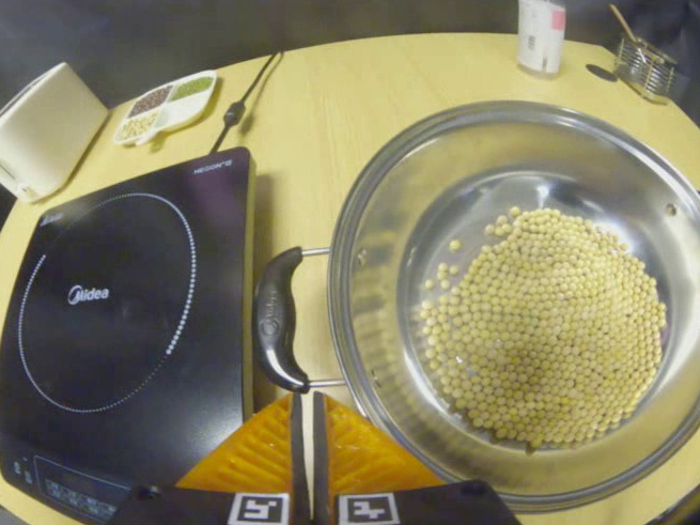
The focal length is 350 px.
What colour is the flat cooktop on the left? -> The cooktop is black.
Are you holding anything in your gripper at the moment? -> No, my gripper isn't holding anything.
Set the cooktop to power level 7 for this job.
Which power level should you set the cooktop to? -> Power level 7.
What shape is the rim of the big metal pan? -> The rim of the pan is round.
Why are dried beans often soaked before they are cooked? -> Soaking softens dried beans so they cook faster and more evenly.
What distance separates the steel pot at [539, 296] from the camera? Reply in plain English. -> Roughly 21.1 centimetres.
